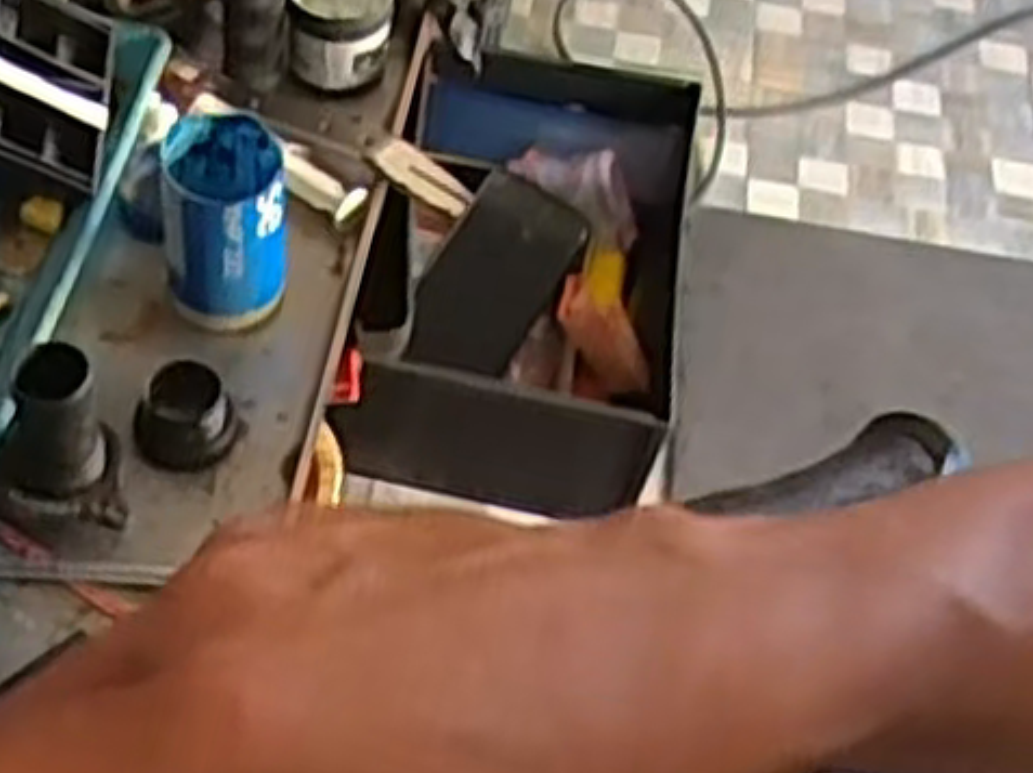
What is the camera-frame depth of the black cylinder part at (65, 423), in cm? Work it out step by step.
Edges: (39, 344), (64, 523)
Real size parallel to the image plane ≈ 7.3 cm
Size in the image = √((64 - 39)² + (523 - 344)²) = 181 px
Focal length ≈ 1510 px
Depth = focal length × real size / size in the image = 1510 × 7.3 / 181 = 60.9 cm
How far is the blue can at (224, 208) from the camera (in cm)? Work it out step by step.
Edges: (221, 112), (234, 333)
Real size parallel to the image plane ≈ 10.0 cm
Size in the image = √((234 - 221)² + (333 - 112)²) = 221 px
Depth = focal length × real size / size in the image = 1510 × 10.0 / 221 = 68.3 cm
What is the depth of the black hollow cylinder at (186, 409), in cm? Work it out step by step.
Edges: (186, 358), (186, 475)
Real size parallel to the image plane ≈ 5.0 cm
Size in the image = 475 - 358 = 117 px
Depth = focal length × real size / size in the image = 1510 × 5.0 / 117 = 64.5 cm
